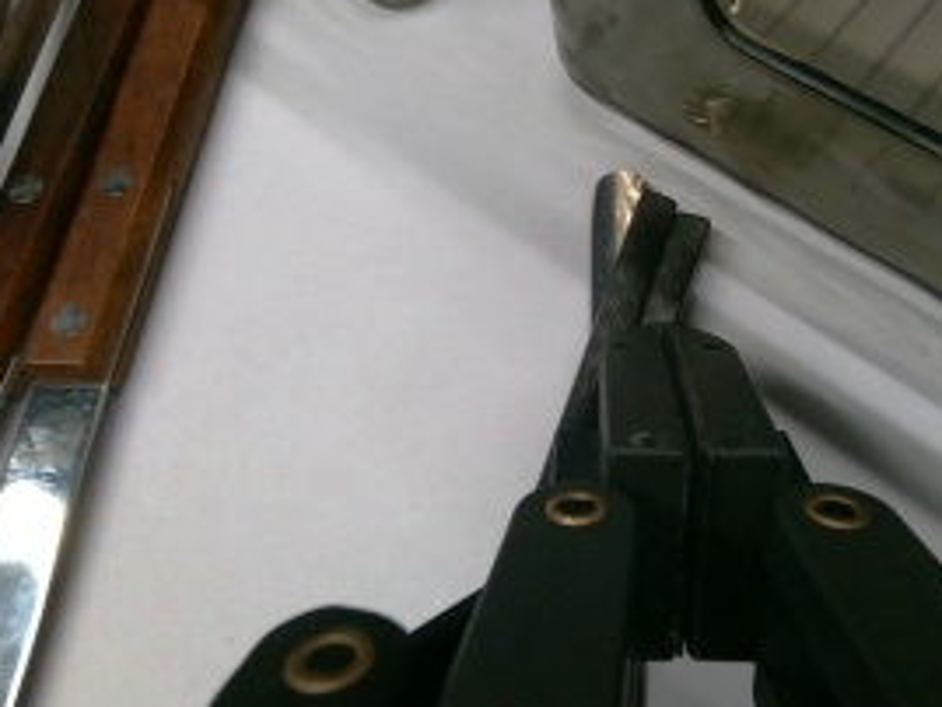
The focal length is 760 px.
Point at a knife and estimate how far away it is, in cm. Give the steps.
Position in the image: (82, 334)
Edge pixels: (29, 332), (125, 364)
Size in pixels = √((125 − 29)² + (364 − 332)²) = 101 px
Real size ≈ 1.6 cm
Depth = focal length × real size / size in pixels = 760 × 1.6 / 101 = 12.0 cm
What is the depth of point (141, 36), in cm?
15.0
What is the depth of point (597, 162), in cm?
13.9
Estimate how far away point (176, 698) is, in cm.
10.8
